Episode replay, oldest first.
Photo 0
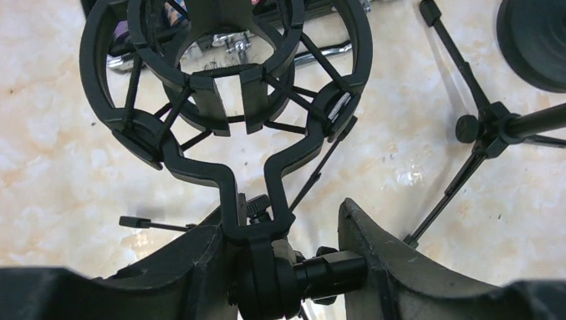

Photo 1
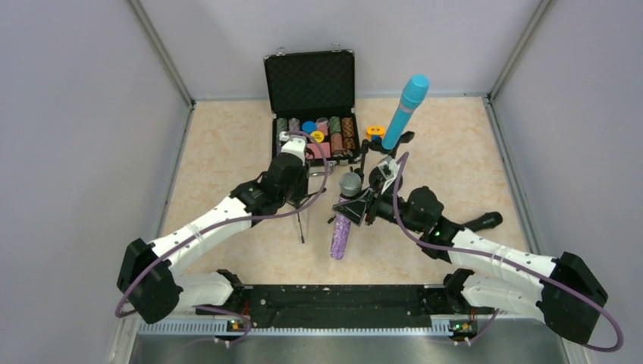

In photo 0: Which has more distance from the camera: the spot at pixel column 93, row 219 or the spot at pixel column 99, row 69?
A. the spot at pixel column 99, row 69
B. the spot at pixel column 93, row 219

B

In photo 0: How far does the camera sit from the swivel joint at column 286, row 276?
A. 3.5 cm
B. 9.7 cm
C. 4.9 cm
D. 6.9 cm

B

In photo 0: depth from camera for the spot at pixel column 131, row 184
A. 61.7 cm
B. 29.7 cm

B

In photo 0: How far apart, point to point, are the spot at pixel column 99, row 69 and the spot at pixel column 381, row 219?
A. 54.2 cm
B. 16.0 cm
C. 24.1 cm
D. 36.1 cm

C

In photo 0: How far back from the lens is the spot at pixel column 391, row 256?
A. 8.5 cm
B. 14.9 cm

A

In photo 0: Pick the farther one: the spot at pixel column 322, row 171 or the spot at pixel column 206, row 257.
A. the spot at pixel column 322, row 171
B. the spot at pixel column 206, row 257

A

